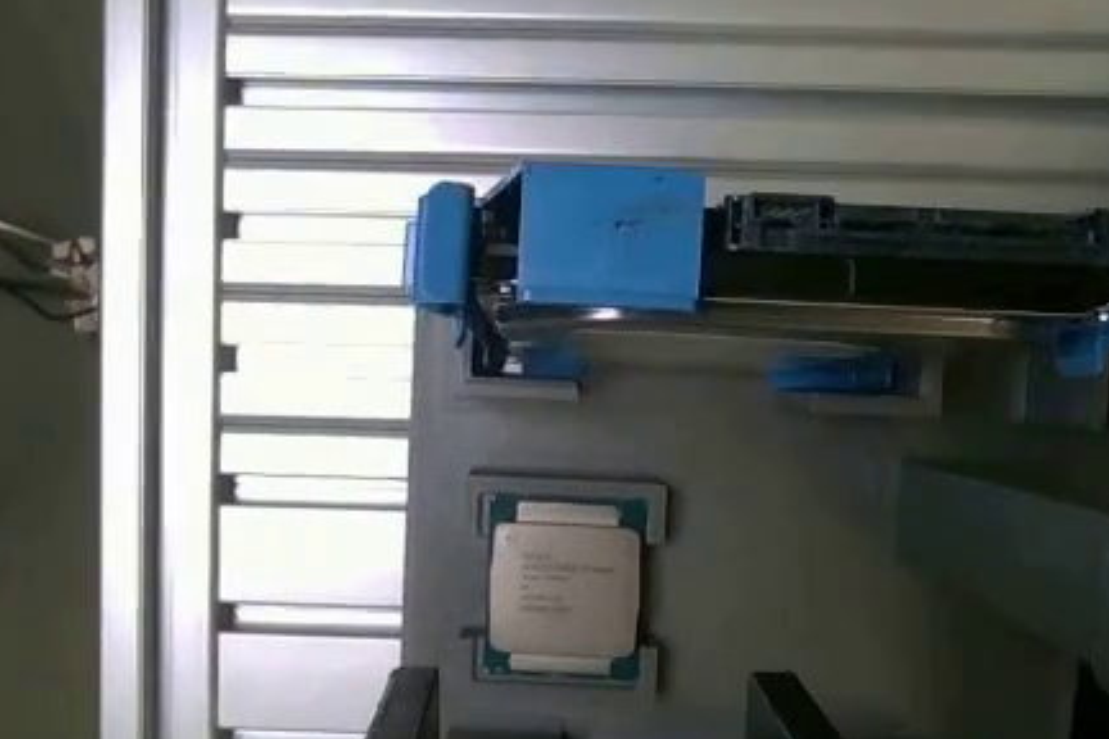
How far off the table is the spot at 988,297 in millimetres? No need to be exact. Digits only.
156
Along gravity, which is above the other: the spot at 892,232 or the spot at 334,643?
spot at 892,232
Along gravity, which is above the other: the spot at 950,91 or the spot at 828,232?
spot at 828,232
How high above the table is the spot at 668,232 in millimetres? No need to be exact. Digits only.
162
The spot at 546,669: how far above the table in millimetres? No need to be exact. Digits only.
20
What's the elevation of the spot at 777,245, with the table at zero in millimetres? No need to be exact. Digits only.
155
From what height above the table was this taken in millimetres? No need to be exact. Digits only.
306
